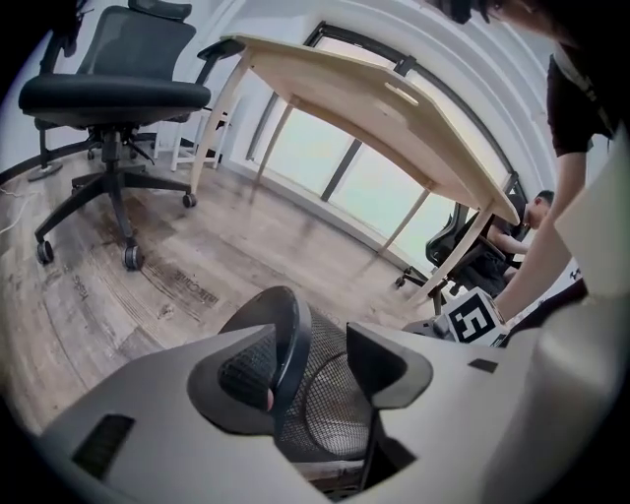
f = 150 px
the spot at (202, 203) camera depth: 63.2 centimeters
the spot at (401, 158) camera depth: 83.4 centimeters
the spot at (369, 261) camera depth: 103.6 centimeters
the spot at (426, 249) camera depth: 96.8 centimeters
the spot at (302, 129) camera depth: 118.4 centimeters
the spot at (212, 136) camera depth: 45.9 centimeters
